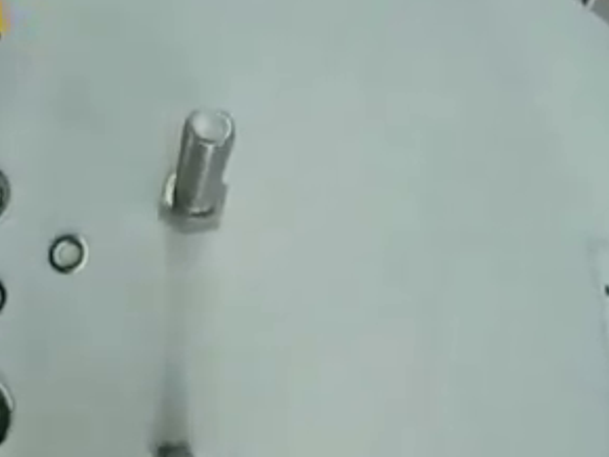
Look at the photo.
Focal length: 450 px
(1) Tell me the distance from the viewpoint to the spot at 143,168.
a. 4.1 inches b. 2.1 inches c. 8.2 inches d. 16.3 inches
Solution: c
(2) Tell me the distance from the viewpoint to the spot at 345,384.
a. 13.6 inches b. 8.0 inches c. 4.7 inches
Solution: b
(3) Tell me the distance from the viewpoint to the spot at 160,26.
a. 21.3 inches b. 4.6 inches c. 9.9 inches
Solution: c
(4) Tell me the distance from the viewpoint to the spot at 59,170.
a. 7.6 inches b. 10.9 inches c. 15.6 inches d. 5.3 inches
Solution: a
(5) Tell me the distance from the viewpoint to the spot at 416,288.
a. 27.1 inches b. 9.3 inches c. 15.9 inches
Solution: b
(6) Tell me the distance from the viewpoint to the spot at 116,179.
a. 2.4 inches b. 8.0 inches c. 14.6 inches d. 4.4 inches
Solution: b
